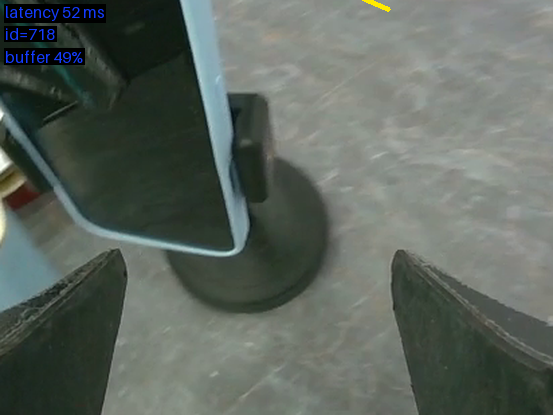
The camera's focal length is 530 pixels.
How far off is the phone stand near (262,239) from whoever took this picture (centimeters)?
34.7 centimetres

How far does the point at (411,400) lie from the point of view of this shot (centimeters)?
29.6 centimetres

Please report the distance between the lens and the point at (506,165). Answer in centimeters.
39.0 centimetres

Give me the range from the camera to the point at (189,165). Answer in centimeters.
16.4 centimetres

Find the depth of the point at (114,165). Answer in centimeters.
17.2 centimetres

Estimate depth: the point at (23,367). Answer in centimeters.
8.6 centimetres

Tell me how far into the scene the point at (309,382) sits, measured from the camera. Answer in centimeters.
30.8 centimetres

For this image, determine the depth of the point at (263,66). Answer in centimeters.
49.3 centimetres

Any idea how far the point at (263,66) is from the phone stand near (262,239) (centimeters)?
21.2 centimetres

